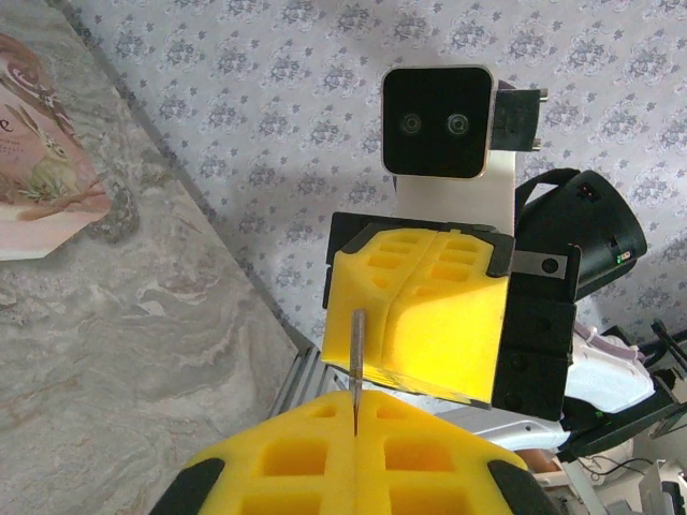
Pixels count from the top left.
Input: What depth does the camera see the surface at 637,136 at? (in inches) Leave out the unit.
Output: 25.0
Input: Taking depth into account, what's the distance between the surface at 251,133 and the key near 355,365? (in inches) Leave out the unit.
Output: 26.6
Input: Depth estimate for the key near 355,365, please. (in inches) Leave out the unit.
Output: 3.5
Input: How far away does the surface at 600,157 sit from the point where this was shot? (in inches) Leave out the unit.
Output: 25.6
